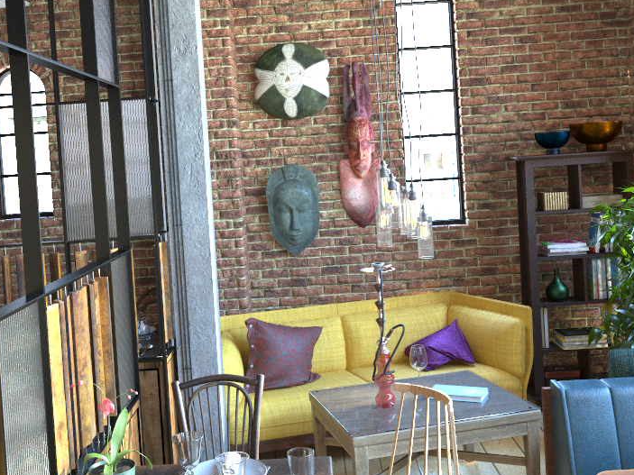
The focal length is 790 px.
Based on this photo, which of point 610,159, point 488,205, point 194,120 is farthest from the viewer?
point 488,205

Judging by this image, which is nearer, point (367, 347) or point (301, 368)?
point (301, 368)

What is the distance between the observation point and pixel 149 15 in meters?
3.92

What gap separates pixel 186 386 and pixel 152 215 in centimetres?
97

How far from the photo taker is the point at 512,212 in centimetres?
556

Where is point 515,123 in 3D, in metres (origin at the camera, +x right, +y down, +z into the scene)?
(1.36, -0.78, 5.50)

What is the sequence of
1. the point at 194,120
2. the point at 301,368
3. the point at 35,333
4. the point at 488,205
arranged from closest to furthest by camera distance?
1. the point at 35,333
2. the point at 194,120
3. the point at 301,368
4. the point at 488,205

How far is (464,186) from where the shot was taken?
5.58 m

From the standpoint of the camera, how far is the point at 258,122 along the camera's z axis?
5.47 meters

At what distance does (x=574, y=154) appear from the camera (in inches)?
203

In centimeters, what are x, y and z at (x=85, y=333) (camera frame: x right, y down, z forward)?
(-76, 31, 259)

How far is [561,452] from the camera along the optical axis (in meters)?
3.13

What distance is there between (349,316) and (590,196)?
1.75 meters

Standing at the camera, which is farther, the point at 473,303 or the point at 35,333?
the point at 473,303

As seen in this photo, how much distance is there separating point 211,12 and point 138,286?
1966mm

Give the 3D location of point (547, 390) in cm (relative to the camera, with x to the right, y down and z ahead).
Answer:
(90, 60, 321)

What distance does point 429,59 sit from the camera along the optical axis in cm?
557

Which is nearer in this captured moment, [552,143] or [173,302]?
[173,302]

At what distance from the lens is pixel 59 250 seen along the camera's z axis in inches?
218

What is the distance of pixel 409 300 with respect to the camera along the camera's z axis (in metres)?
5.52

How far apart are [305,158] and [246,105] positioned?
0.55 metres

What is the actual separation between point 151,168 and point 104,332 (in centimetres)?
111

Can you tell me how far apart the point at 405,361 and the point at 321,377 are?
24.3 inches
